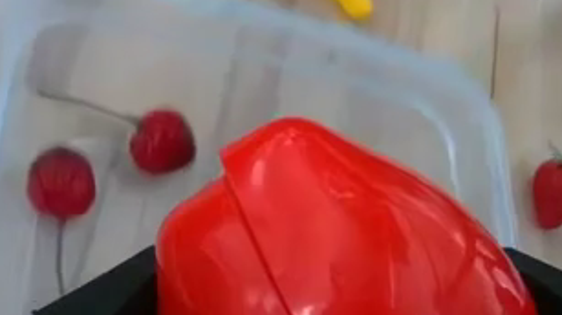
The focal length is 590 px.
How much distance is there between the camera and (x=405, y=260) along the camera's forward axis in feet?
0.26

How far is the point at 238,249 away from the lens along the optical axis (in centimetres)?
8.2

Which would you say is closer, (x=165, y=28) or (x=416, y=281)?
(x=416, y=281)

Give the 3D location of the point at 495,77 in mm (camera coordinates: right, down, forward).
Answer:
(120, -44, 333)

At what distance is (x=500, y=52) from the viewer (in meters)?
0.34

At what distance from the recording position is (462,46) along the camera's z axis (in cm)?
32.6

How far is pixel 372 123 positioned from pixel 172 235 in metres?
0.20

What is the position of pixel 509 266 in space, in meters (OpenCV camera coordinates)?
(0.034, 0.016, 0.088)

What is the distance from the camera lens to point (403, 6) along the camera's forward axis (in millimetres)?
312

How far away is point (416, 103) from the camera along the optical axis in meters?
0.22

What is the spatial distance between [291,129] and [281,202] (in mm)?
13

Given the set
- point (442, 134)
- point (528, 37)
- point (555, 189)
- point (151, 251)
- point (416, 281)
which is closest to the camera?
point (416, 281)

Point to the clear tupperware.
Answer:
[233, 8]

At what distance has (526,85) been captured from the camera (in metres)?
0.34

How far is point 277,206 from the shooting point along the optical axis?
0.274 feet

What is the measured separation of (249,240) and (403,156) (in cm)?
20.8

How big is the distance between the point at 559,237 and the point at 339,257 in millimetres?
282

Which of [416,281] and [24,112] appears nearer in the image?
[416,281]
